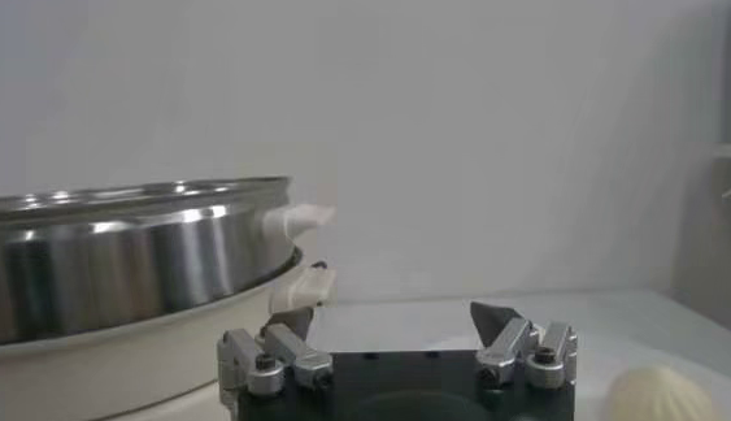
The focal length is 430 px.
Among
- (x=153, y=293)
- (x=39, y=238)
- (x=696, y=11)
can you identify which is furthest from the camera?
(x=696, y=11)

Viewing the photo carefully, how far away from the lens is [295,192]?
674mm

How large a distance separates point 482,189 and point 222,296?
468 millimetres

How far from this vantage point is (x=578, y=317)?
0.564m

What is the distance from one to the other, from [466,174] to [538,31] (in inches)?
9.11

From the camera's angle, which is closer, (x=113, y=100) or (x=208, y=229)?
(x=208, y=229)

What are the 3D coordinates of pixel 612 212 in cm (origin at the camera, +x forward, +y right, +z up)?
(64.9, 38.4, -0.3)

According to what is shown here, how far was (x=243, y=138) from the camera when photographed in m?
0.664

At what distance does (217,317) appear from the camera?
290 millimetres

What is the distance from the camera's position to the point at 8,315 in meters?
0.227

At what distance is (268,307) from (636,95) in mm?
617

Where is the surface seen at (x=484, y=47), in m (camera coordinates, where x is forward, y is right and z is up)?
(0.628, 0.176, 0.239)

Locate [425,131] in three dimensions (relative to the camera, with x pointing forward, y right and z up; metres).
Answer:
(0.649, 0.091, 0.119)

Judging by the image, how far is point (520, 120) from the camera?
640mm

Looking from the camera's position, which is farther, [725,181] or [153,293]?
[725,181]

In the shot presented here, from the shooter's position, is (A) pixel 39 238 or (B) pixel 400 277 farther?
(B) pixel 400 277

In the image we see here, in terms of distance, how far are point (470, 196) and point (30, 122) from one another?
2.241 feet

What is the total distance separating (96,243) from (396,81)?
493 millimetres

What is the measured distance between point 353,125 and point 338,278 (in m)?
0.242

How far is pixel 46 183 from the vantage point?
688 millimetres

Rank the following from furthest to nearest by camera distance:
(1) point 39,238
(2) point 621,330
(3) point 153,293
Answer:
(2) point 621,330, (3) point 153,293, (1) point 39,238

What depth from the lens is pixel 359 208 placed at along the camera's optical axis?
67.1cm

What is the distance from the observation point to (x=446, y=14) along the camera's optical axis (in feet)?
2.049
